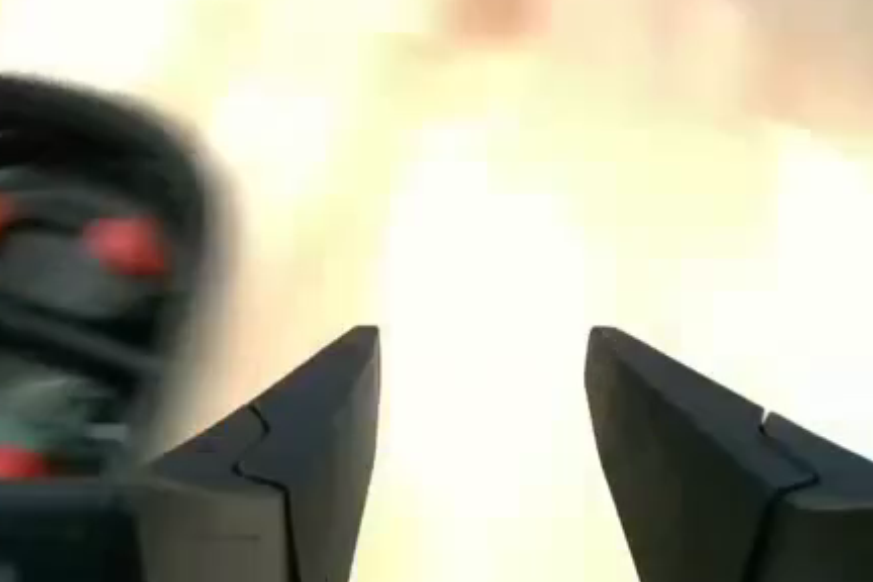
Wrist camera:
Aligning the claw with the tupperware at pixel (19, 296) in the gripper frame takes 16.3 cm left and 4.7 cm down.
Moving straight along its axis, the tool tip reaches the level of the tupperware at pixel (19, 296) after 12.3 cm.
